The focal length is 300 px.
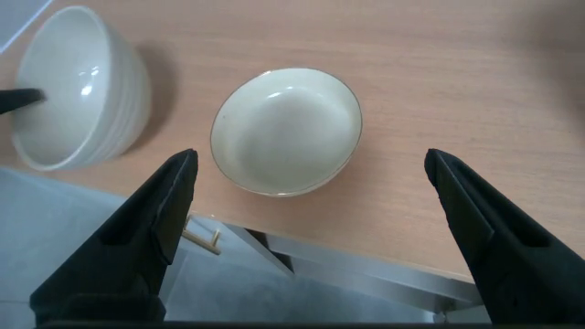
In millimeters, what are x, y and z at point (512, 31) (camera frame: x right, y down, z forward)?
(205, -122, 273)

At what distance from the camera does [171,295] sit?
3.313 feet

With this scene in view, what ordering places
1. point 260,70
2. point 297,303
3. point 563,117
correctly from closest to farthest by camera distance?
point 563,117 → point 260,70 → point 297,303

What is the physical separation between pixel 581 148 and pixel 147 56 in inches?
16.38

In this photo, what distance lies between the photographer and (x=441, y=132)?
0.759 feet

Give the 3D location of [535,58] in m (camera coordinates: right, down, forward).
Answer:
(0.209, -0.089, 0.252)

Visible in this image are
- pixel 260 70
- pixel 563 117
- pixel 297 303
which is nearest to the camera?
pixel 563 117

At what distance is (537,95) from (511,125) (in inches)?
1.51

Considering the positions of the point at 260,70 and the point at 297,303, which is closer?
the point at 260,70

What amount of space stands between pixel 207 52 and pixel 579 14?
361 millimetres

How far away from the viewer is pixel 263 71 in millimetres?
302

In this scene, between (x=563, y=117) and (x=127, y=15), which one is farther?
(x=127, y=15)

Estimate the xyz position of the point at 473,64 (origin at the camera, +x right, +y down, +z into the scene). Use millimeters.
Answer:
(161, -88, 260)

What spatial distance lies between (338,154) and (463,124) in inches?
3.94

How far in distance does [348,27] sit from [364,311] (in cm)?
83.2

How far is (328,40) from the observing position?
310 millimetres

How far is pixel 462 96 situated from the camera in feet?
0.804

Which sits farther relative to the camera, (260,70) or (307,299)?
(307,299)

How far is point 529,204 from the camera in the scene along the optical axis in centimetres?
19.3

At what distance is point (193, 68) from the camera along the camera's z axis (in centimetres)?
32.4

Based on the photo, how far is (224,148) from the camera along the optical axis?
0.259 metres

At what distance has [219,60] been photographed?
323 millimetres

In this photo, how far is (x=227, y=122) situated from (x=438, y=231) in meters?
0.189
